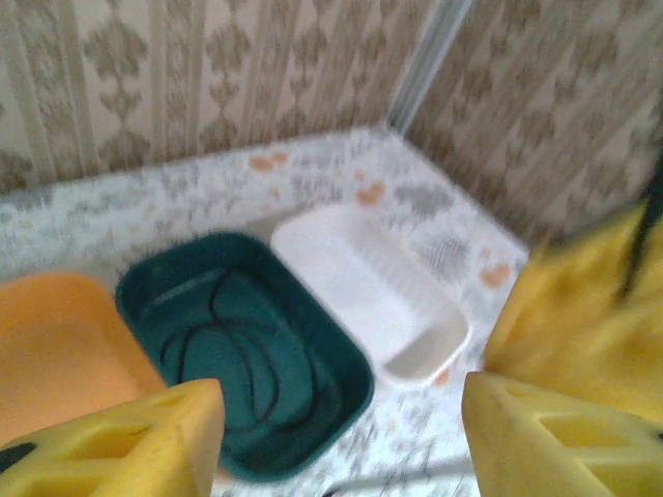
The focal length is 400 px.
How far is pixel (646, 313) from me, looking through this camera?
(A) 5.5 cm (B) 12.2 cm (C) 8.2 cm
C
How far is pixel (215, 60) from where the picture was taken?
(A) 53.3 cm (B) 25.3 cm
A
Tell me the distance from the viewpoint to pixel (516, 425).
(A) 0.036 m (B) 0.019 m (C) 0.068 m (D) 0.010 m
C
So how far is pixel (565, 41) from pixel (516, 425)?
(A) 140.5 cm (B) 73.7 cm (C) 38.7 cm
B
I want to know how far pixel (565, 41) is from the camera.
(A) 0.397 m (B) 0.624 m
B
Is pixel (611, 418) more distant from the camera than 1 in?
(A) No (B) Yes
B
